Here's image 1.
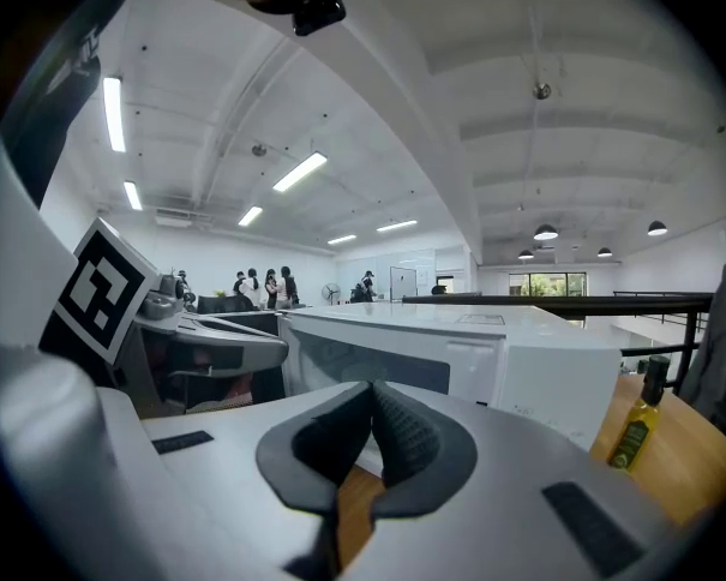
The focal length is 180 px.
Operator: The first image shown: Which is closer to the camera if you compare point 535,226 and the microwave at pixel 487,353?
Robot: the microwave at pixel 487,353
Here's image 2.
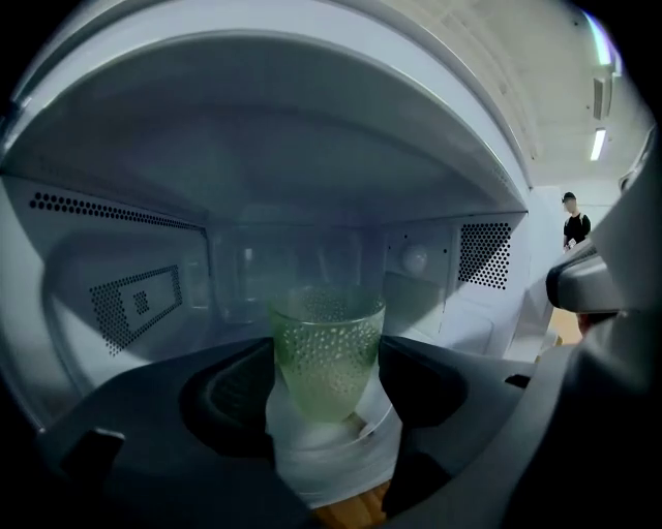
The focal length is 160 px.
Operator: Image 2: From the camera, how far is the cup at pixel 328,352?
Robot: 0.2 feet
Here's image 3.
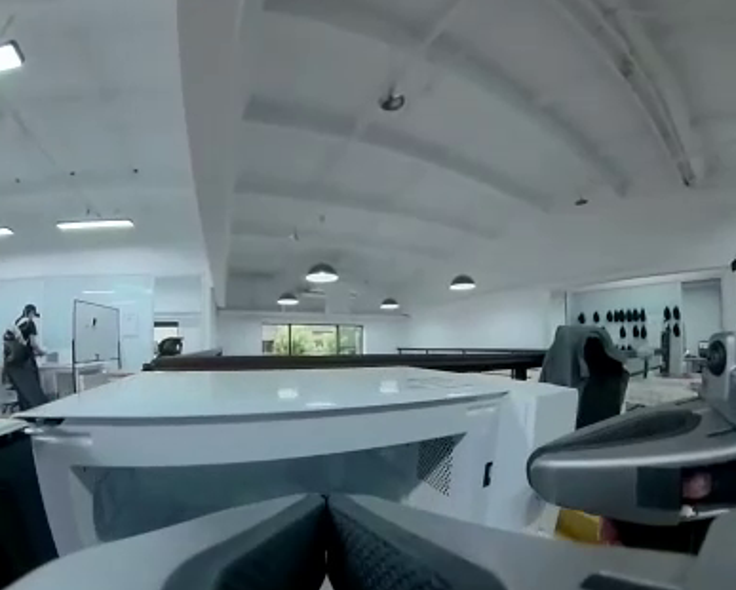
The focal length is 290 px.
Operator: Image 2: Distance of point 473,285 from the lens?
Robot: 0.4 feet
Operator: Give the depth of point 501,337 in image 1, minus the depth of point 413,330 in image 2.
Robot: -0.3 feet
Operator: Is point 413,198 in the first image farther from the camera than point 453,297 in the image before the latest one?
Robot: yes
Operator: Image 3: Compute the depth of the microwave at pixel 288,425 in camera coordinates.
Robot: 0.5 feet
